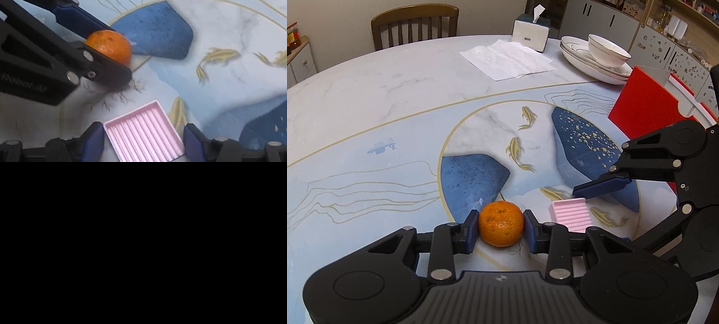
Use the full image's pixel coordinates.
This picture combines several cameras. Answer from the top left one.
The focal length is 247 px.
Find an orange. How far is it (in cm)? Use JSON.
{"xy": [114, 46], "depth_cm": 17.2}
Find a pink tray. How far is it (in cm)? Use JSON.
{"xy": [145, 142], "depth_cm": 15.5}
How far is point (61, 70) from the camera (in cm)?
10.9
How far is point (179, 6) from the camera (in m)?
0.243
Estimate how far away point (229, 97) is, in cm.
19.0
